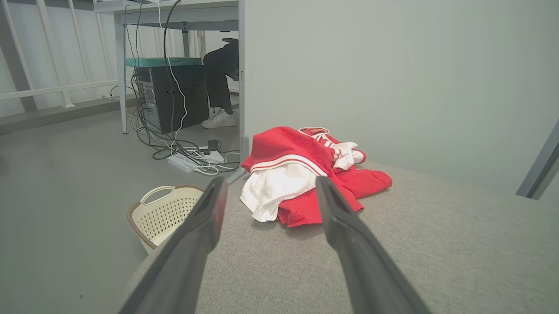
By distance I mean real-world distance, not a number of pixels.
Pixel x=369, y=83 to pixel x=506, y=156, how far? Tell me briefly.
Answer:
Looks like 440 millimeters.
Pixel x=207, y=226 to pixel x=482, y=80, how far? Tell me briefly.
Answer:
Looks like 794 millimeters.
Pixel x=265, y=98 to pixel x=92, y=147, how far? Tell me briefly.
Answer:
Looks like 1273 millimeters.
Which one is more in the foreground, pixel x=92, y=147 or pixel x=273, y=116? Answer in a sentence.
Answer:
Pixel x=273, y=116 is nearer.
